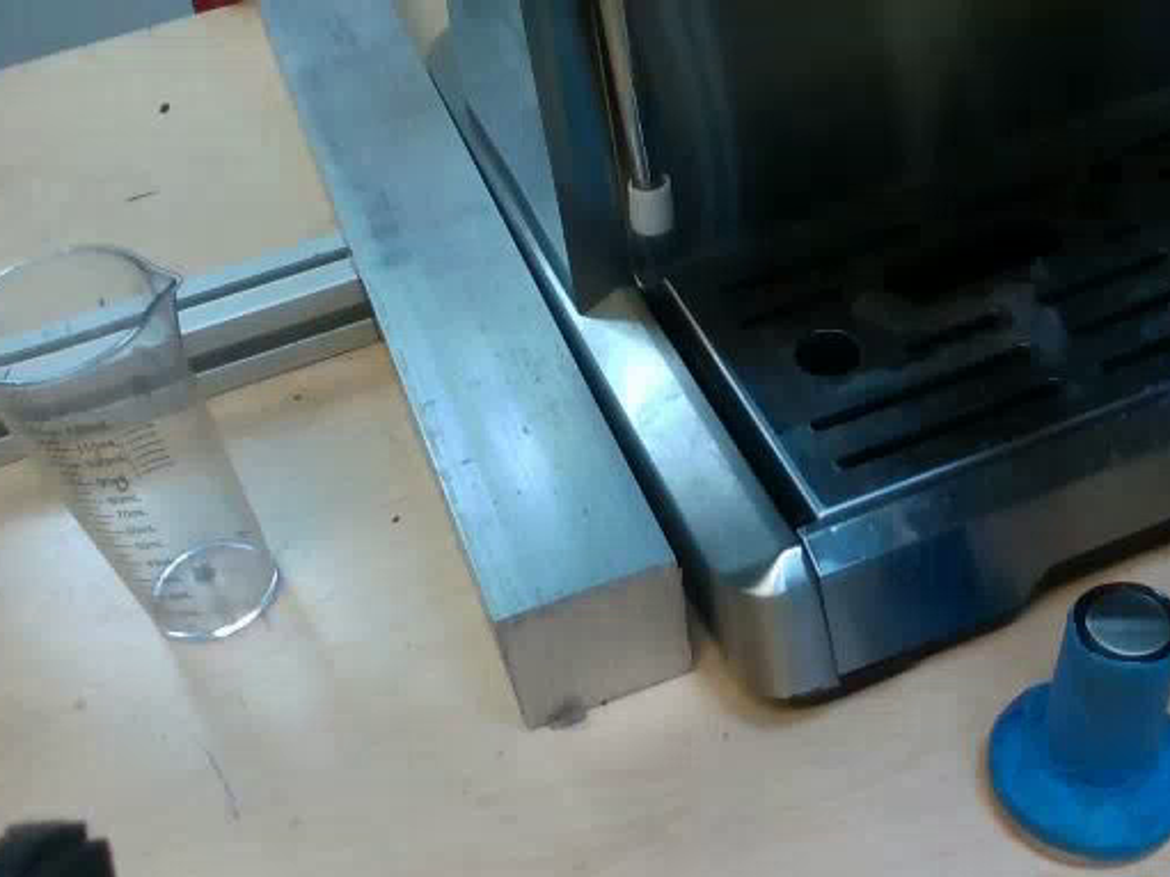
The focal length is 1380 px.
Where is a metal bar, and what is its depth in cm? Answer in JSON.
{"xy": [479, 390], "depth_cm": 41.4}
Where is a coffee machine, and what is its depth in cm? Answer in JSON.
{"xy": [994, 390], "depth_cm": 38.1}
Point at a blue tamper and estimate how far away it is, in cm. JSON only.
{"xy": [1097, 733], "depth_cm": 32.6}
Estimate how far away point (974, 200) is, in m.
0.43
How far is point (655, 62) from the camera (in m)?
0.38
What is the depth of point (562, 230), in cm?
41.0
